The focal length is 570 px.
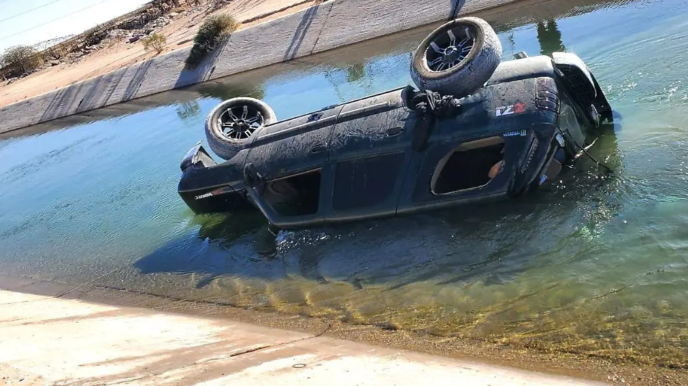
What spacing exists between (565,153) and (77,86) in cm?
3556

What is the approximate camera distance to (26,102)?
3881cm

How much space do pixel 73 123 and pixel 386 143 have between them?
2900 centimetres

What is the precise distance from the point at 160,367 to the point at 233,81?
23.2 m

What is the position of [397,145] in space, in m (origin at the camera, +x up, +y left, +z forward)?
(0.76, -0.86, 9.07)

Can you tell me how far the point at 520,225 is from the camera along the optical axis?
821 cm

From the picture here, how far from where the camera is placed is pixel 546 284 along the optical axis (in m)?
6.99

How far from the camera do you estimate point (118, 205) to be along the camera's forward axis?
16422 mm

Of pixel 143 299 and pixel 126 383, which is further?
pixel 143 299

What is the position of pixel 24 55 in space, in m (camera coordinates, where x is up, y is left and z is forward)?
(12.57, 29.20, 53.27)

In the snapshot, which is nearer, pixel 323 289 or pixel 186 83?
pixel 323 289

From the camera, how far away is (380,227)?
31.4 ft

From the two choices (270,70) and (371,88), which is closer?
(371,88)

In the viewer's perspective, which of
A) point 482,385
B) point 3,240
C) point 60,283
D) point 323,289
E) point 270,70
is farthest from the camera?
point 270,70

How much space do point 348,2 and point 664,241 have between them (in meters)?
22.7

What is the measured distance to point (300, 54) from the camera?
89.4ft

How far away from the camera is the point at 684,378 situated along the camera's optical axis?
4985mm

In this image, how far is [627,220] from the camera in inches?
296

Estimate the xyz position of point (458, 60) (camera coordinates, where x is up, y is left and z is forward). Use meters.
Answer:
(2.09, -1.81, 8.97)

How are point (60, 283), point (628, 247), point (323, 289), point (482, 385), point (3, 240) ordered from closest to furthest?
point (482, 385) < point (628, 247) < point (323, 289) < point (60, 283) < point (3, 240)

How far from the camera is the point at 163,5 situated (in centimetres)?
5158

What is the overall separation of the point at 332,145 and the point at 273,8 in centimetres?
2675

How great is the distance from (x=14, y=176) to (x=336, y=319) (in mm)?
22552
